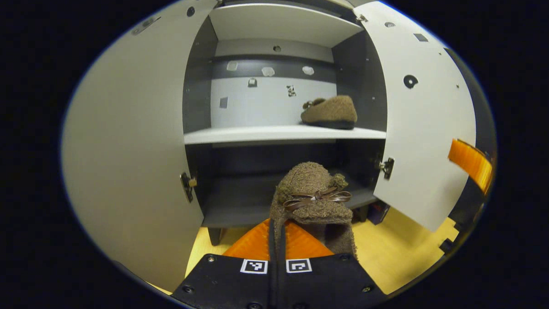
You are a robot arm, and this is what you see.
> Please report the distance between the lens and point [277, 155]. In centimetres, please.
That's 54.4cm.
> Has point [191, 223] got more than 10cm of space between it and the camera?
yep
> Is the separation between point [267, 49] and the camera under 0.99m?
yep
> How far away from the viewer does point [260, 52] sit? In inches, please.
Somewhere near 16.6in.
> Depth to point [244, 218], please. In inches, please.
11.2in, roughly.
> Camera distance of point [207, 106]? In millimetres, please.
Its depth is about 432mm.
